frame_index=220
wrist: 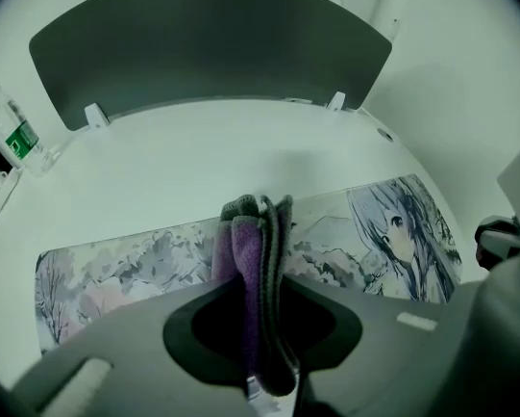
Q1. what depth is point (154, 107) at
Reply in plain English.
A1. The z-distance from the camera to point (154, 107) is 0.230 m.

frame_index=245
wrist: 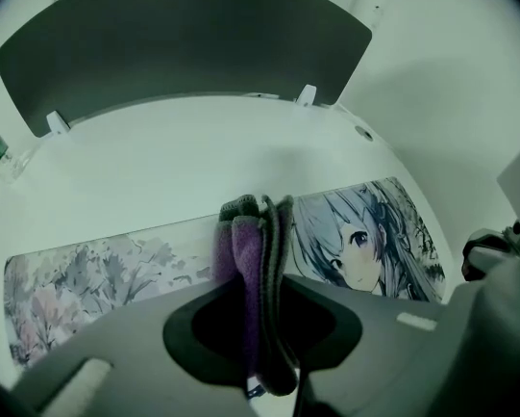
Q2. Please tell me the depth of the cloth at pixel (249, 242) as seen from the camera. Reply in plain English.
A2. The distance between the lens and the cloth at pixel (249, 242) is 0.096 m.

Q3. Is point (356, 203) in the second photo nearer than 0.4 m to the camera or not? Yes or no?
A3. Yes

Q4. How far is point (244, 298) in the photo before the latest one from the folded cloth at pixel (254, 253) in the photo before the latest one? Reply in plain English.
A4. Going straight from point (244, 298) in the photo before the latest one to the folded cloth at pixel (254, 253) in the photo before the latest one covers 0.030 m.

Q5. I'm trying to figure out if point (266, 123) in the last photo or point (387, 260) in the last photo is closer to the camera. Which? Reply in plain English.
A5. Comparing how far point (266, 123) in the last photo and point (387, 260) in the last photo are from the camera, the nearer is point (387, 260) in the last photo.

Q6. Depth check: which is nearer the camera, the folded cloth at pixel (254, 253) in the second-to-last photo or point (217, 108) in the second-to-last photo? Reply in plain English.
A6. Between the folded cloth at pixel (254, 253) in the second-to-last photo and point (217, 108) in the second-to-last photo, the one that comes first in depth is the folded cloth at pixel (254, 253) in the second-to-last photo.

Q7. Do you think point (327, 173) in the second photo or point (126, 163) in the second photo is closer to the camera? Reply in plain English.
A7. Of point (327, 173) in the second photo and point (126, 163) in the second photo, the camera is closer to point (126, 163) in the second photo.

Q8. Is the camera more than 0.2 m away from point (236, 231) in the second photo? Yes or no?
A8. No

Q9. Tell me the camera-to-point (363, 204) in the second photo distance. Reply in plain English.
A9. Point (363, 204) in the second photo has a depth from the camera of 0.199 m.

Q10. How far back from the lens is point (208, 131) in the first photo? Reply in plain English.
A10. The estimated depth of point (208, 131) in the first photo from the camera is 0.211 m.

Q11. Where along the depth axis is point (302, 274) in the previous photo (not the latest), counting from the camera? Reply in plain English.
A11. The camera is separated from point (302, 274) in the previous photo (not the latest) by 0.129 m.

